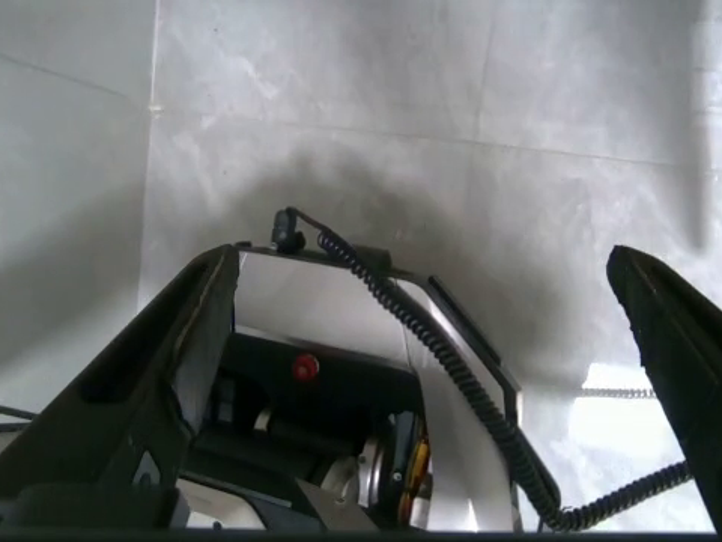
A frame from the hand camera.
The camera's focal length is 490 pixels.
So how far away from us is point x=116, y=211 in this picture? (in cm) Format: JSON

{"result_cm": 82.3}

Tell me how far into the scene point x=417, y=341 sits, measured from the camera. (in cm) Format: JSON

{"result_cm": 48.8}

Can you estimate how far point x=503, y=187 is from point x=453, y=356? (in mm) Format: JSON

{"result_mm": 307}

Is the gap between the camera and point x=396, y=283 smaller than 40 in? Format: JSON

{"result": true}

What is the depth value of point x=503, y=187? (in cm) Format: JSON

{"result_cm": 68.4}

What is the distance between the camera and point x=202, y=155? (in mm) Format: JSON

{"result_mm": 824}

